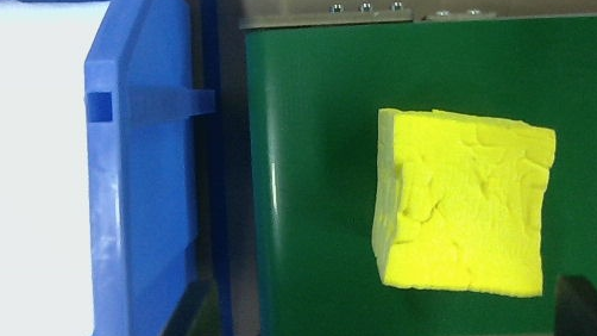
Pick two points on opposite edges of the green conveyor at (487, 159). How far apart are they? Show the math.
True span ≈ 14.6 cm
Edge pixels: (481, 20), (495, 334)
Apparent span = √((495 - 481)² + (334 - 20)²) = 314 px
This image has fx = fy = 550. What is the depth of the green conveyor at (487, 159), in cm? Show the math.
Depth = focal length · true span / apparent span = 550 · 14.6 / 314 = 25.6 cm
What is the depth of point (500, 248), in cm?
19.5
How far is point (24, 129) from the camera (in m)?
0.292
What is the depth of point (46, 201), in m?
0.292
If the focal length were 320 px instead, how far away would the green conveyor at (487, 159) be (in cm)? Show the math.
Depth = focal length · true span / apparent span = 320 · 14.6 / 314 = 14.9 cm
